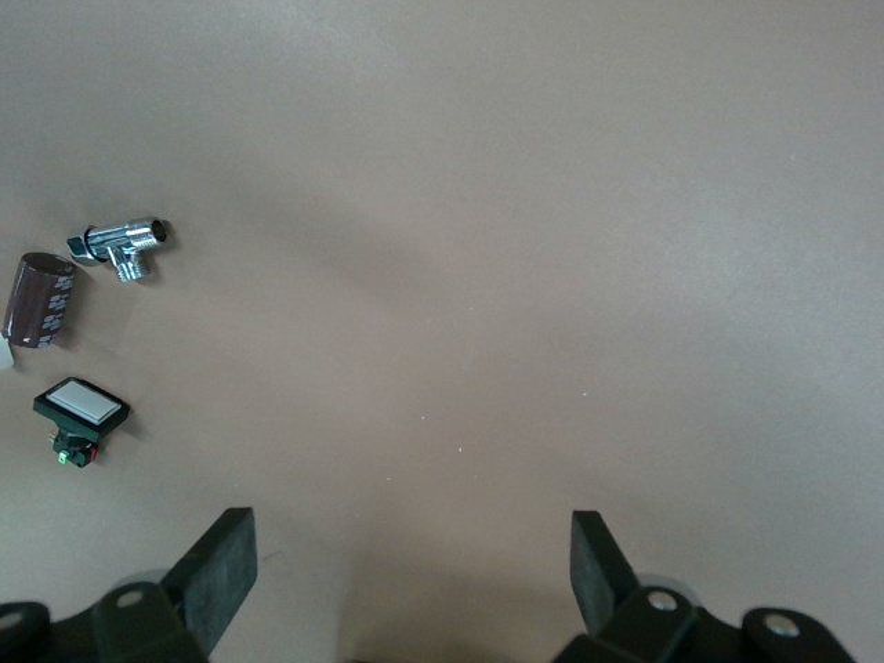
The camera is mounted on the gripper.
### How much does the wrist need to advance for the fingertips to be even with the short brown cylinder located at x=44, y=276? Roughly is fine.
That'd be 0.19 m.

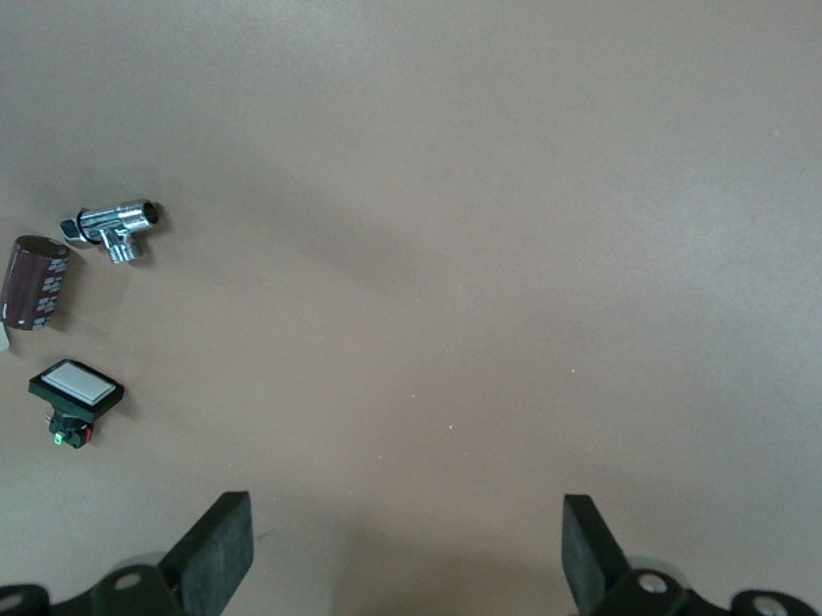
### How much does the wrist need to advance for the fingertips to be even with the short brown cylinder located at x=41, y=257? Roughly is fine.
That'd be 0.19 m.

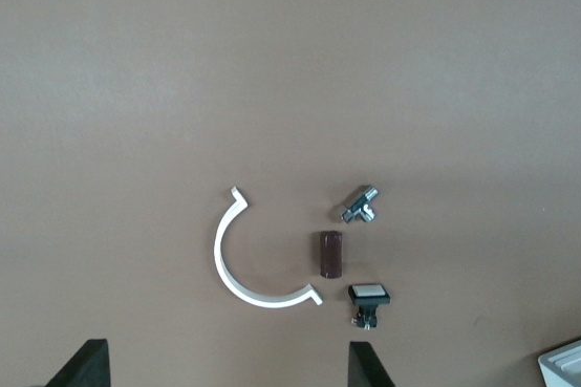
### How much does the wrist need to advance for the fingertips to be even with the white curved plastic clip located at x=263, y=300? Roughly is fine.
That'd be 0.39 m.

